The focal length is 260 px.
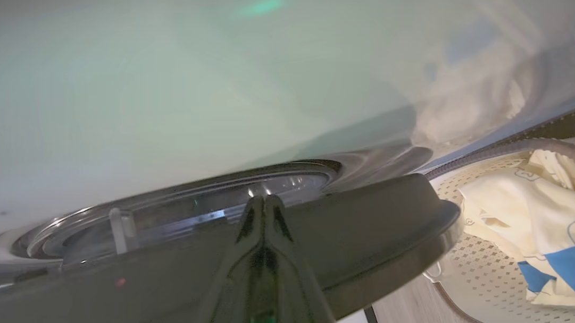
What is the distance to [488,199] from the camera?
30.9 centimetres

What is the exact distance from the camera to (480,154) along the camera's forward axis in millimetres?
297

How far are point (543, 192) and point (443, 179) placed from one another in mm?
104

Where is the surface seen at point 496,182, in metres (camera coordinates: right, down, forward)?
(0.232, 0.024, 0.302)

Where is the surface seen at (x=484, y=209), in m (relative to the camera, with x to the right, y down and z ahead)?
(0.229, 0.056, 0.313)

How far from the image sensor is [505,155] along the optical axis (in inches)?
10.70

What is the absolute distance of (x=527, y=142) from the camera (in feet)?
0.840

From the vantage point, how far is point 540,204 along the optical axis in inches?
10.38

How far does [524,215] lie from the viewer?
276 millimetres

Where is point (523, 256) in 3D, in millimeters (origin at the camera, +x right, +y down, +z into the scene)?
(252, 102, 285)

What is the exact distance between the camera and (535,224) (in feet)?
0.876

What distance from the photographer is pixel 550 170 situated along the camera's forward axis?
24.6cm

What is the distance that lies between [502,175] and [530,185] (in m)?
0.028

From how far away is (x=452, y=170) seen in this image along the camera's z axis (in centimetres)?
33.5
